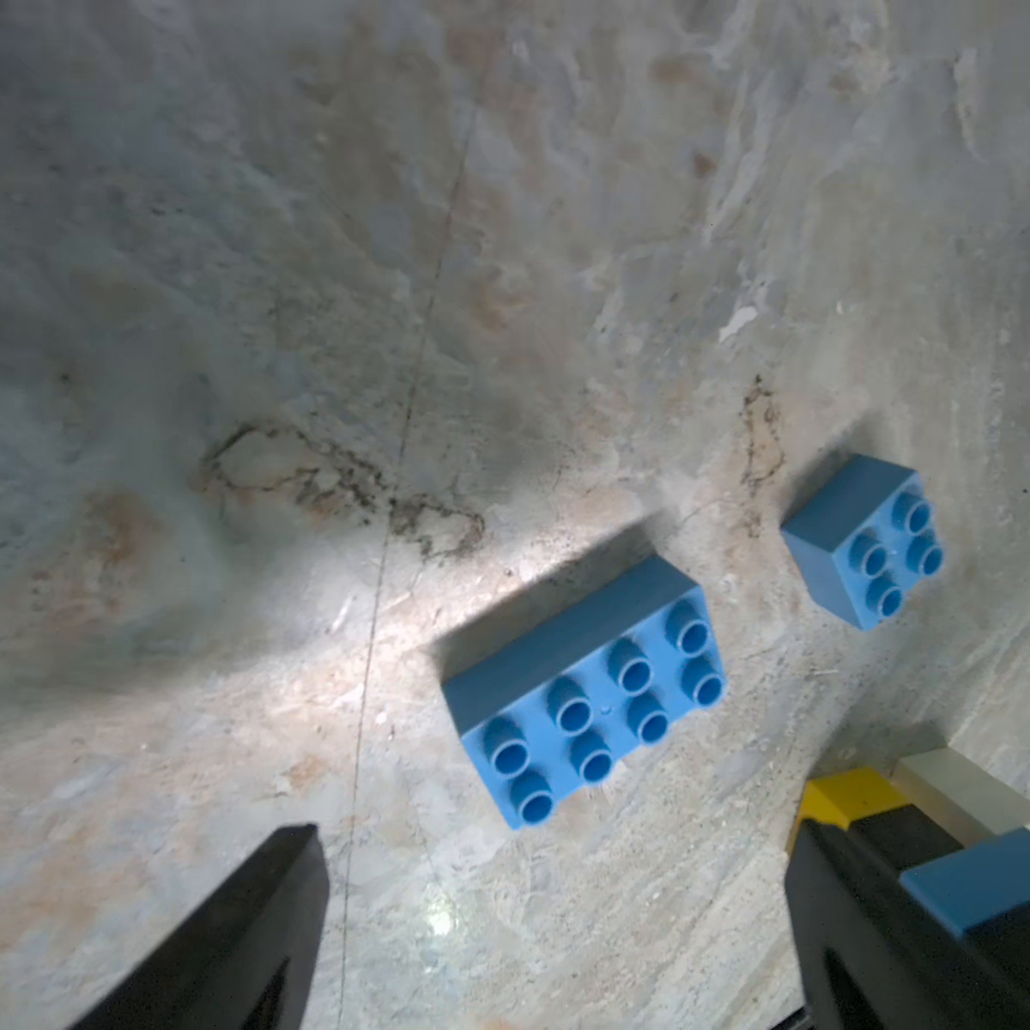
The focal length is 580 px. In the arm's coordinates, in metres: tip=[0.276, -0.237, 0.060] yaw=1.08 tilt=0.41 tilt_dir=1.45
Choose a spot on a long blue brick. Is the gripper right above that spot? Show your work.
Long blue brick: at (586, 692)
Spot straight below the gripper: (495, 724)
Gap right in the picture ≈ 0.021 m
Gap up in the picture ≈ 0.002 m
Picture right, in the arm's axes = (cos(yaw), sin(yaw)) = (cos(1.08), sin(1.08)) = (0.471, 0.882)
Picture up, in the arm's axes = (-sin(yaw), cos(yaw)) = (-0.882, 0.471)
Move = gap right * picture right + gap up * picture up = 0.021 * (0.471, 0.882) + 0.002 * (-0.882, 0.471) = (0.008, 0.019) m
New position = tip + move = (0.276, -0.237) + (0.008, 0.019) = (0.284, -0.218) m
Distance to move = sqrt(0.008^2 + 0.019^2) = 0.021 m
Lined up (within 0.02 m)? 0.021 >= 0.02, so no
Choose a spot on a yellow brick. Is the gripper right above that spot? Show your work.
Yellow brick: at (846, 794)
Spot straight below the gripper: (495, 724)
Gap right in the picture ≈ 0.129 m
Gap up in the picture ≈ -0.071 m
Picture right, in the arm's axes = (cos(yaw), sin(yaw)) = (cos(1.08), sin(1.08)) = (0.471, 0.882)
Picture up, in the arm's axes = (-sin(yaw), cos(yaw)) = (-0.882, 0.471)
Move = gap right * picture right + gap up * picture up = 0.129 * (0.471, 0.882) + (-0.071) * (-0.882, 0.471) = (0.123, 0.080) m
New position = tip + move = (0.276, -0.237) + (0.123, 0.080) = (0.399, -0.157) m
Distance to move = sqrt(0.123^2 + 0.080^2) = 0.147 m
Lined up (within 0.02 m)? 0.147 >= 0.02, so no
